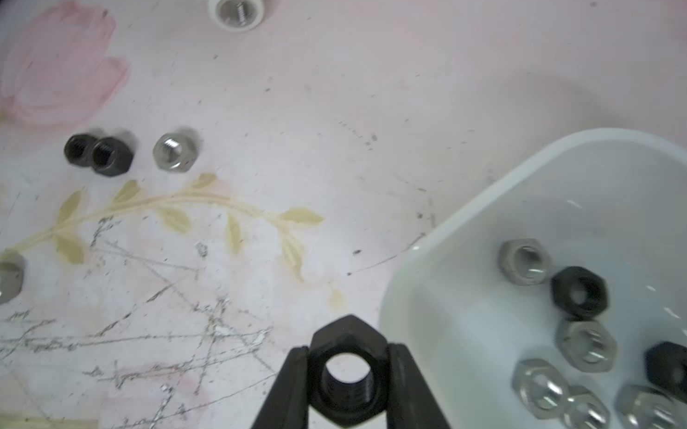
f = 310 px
- So how far away from us is pixel (267, 29) in this picture? Give it in m.
- 0.237 m
- In this picture, how far from the camera is pixel (607, 334)? Give it in m.
- 0.179 m
- Which is further into the scene, the storage box at pixel (458, 288) or pixel (24, 170)?
- Pixel (24, 170)
- Taking depth into account, what's the distance between the storage box at pixel (458, 288) and pixel (498, 399)? Give it in m.
- 0.059 m
- Given pixel (314, 381) and pixel (584, 174), return the one farther from the camera.
- Pixel (584, 174)
- What is the depth value of pixel (498, 399)? Give it in m.
- 0.186 m
